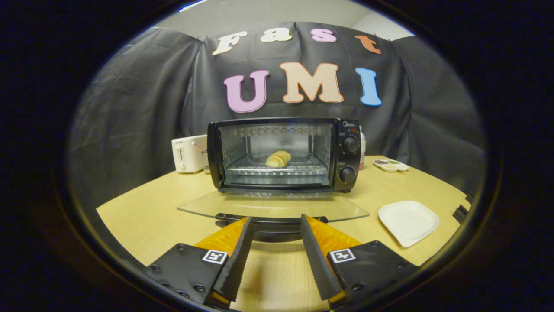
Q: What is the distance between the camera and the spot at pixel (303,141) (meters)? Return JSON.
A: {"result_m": 0.487}
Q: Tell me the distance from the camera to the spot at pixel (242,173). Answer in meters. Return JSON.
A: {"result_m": 0.353}
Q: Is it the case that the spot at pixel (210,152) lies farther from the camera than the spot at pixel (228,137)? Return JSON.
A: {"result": false}
